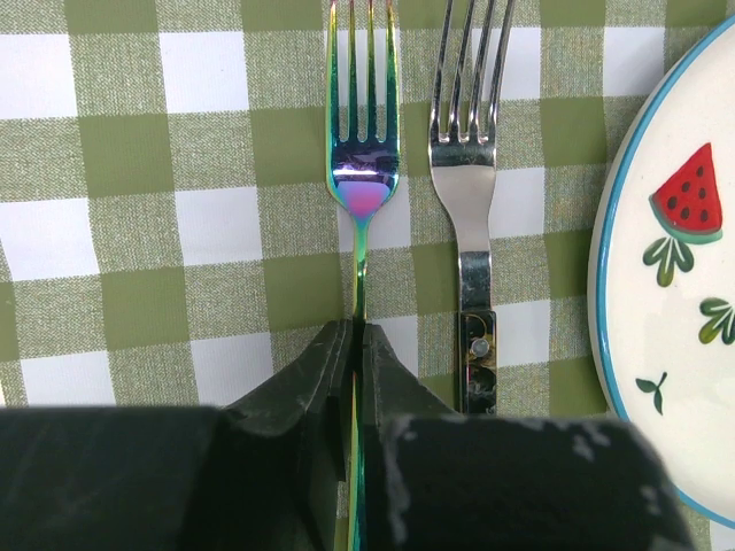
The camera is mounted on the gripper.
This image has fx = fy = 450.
Looking through the camera, the plate at (662, 253) is about 6.4 inches away.
Projected onto the approach axis, the distance from the fingertips to the silver fork at (461, 152) comes to 1.9 inches.
The approach-axis offset between the TCP and the iridescent fork at (361, 165) is 1.5 inches.
